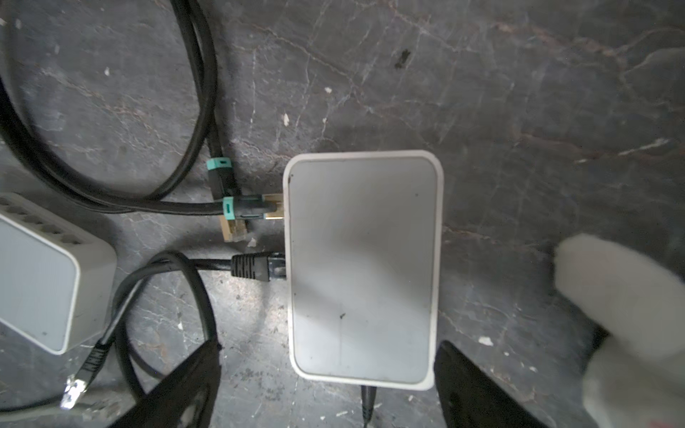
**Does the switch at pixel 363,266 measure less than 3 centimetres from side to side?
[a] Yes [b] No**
b

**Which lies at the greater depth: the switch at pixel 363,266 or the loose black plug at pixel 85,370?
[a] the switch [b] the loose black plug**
b

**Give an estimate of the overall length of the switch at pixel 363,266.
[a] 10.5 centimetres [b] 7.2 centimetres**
a

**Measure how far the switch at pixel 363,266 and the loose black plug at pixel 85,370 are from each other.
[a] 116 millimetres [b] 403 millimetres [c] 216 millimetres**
c

